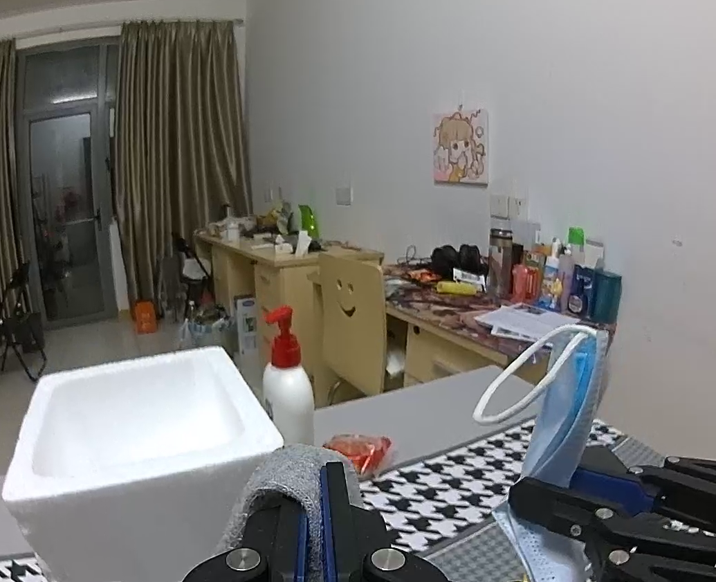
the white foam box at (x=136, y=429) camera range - 331 millimeters.
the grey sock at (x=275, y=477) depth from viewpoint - 104 millimeters.
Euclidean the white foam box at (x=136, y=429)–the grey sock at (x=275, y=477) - 297 millimeters.
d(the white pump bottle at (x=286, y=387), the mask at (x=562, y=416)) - 260 millimeters.
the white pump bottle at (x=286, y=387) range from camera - 363 millimeters.
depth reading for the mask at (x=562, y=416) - 150 millimeters.
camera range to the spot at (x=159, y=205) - 3355 millimeters.
